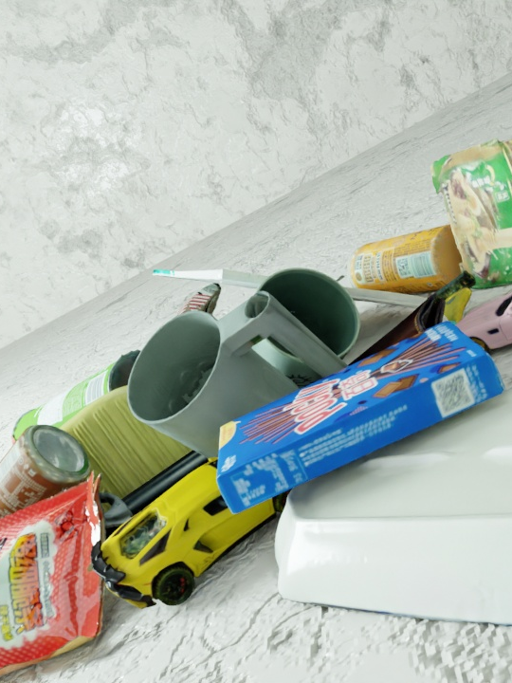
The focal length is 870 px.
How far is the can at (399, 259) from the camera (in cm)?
84.0
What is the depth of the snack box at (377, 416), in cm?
48.9
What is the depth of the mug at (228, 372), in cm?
59.3
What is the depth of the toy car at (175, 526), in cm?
53.4
